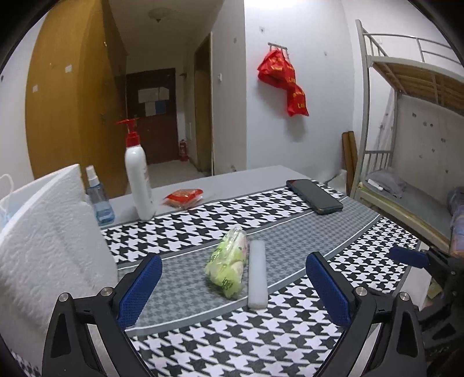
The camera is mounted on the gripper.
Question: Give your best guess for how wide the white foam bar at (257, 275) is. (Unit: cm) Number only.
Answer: 2.3

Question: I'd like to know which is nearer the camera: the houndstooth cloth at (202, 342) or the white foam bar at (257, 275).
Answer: houndstooth cloth

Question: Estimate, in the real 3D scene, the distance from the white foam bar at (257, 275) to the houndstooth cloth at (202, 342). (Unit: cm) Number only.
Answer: 10.5

